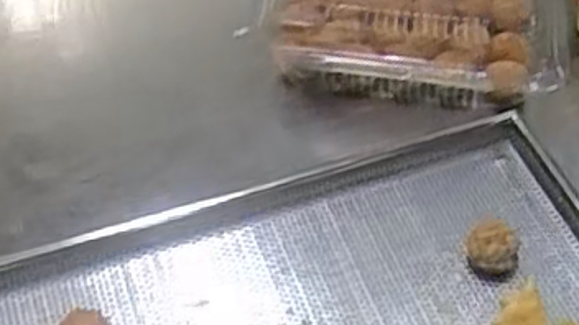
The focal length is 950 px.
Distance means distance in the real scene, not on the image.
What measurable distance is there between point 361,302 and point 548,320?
0.429 ft

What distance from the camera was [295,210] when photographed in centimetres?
70.9

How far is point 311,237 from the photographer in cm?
69.8

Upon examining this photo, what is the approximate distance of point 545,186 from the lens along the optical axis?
71.5cm

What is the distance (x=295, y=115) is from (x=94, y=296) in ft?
0.781

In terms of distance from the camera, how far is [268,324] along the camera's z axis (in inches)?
26.00

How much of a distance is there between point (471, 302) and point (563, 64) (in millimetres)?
226

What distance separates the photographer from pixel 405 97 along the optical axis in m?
0.805

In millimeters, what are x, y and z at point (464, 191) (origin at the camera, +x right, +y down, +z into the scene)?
(133, 22, 717)

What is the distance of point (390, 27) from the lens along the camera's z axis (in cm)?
78.4

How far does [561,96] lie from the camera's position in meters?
0.770

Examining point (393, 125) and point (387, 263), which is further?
point (393, 125)

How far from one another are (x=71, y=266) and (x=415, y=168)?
26.1 centimetres

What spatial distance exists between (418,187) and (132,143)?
24.0 centimetres

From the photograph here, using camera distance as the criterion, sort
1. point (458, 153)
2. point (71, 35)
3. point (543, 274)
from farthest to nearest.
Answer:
1. point (71, 35)
2. point (458, 153)
3. point (543, 274)

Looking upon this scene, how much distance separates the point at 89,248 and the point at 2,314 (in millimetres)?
69

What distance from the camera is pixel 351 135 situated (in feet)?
2.596

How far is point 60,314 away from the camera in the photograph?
657 mm

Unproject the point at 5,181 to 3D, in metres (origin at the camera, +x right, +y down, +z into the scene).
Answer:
(-0.220, 0.014, 0.770)

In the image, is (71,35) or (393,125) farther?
(71,35)

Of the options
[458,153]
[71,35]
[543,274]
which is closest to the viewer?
[543,274]

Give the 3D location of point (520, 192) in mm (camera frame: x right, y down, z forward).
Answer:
(174, 23, 708)

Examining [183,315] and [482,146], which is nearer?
[183,315]
